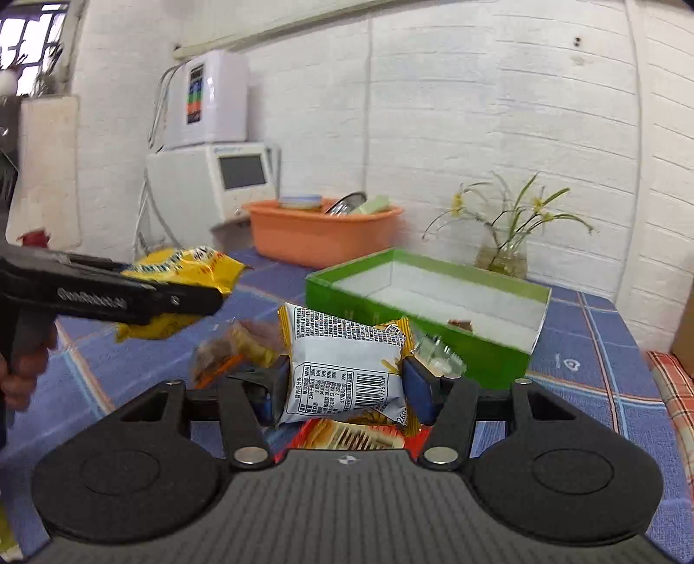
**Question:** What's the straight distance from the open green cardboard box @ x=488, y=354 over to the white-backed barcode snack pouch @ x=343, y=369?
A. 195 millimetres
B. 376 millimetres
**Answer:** A. 195 millimetres

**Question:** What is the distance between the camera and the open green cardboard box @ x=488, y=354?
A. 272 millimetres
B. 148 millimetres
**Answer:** A. 272 millimetres

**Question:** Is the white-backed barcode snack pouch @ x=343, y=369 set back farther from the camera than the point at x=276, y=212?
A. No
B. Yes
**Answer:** A. No

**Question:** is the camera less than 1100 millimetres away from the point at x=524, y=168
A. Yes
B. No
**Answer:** A. Yes

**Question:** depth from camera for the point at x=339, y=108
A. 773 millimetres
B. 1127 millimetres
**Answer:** A. 773 millimetres

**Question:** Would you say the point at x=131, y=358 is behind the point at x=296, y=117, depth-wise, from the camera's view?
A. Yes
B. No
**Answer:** B. No

